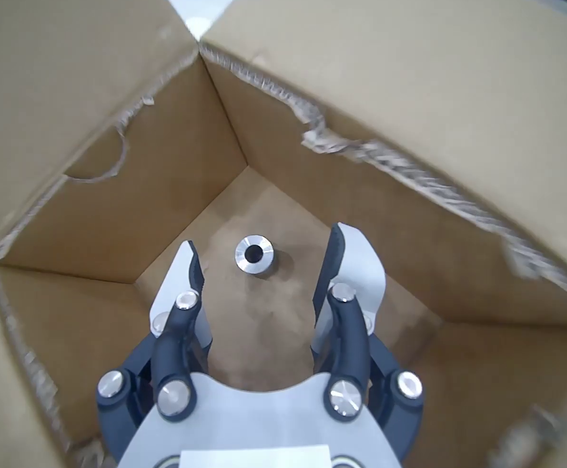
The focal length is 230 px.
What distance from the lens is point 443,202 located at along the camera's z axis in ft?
0.394

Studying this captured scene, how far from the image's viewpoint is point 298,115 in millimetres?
148

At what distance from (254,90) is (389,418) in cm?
18.8

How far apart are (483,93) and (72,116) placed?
9.58 inches

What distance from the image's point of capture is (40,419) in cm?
10.4

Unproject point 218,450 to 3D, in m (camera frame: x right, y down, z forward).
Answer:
(-0.016, 0.051, 0.052)

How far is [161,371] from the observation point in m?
0.064

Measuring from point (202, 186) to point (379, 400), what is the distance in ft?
0.830

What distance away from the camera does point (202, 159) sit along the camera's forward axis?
23.7 centimetres

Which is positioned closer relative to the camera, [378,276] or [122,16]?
[378,276]

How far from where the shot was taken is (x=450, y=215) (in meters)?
0.123

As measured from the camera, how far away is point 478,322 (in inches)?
7.34

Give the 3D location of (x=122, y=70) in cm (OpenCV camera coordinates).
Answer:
(-10.8, -10.7, 14.0)

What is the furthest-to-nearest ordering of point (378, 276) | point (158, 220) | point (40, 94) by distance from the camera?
1. point (158, 220)
2. point (40, 94)
3. point (378, 276)

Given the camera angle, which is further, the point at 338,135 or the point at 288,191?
the point at 288,191

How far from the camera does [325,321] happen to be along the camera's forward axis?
0.088 meters

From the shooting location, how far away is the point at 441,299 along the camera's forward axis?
204mm

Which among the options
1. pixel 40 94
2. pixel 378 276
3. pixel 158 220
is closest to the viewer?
pixel 378 276

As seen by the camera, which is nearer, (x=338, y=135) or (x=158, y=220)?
(x=338, y=135)

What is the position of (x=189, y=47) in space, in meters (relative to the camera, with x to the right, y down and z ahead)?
(-0.070, -0.136, 0.160)

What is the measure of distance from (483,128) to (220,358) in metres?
0.286

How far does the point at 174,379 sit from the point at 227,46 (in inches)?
8.02

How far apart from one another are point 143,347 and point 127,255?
0.205 meters
